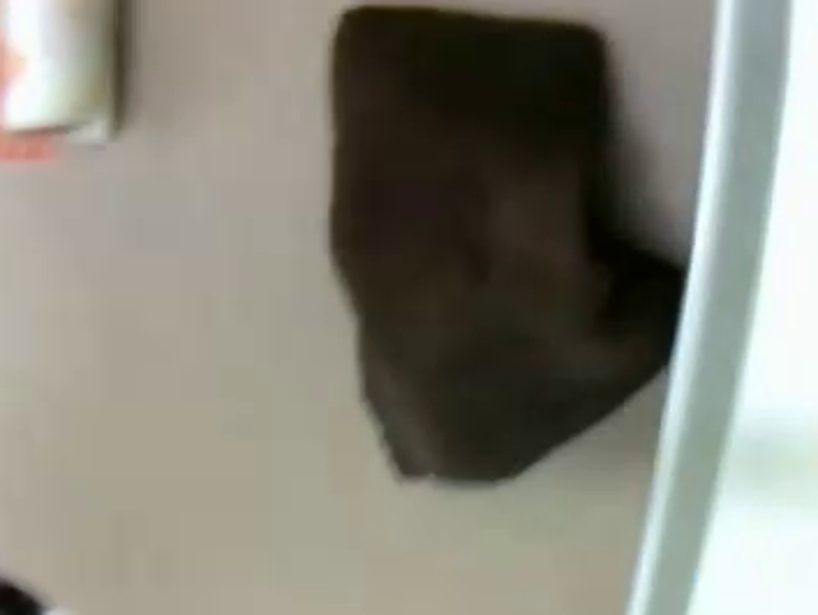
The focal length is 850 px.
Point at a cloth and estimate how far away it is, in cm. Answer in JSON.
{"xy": [514, 320], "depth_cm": 25.0}
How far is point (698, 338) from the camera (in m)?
0.237
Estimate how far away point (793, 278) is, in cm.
23.8
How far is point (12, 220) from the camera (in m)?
0.444
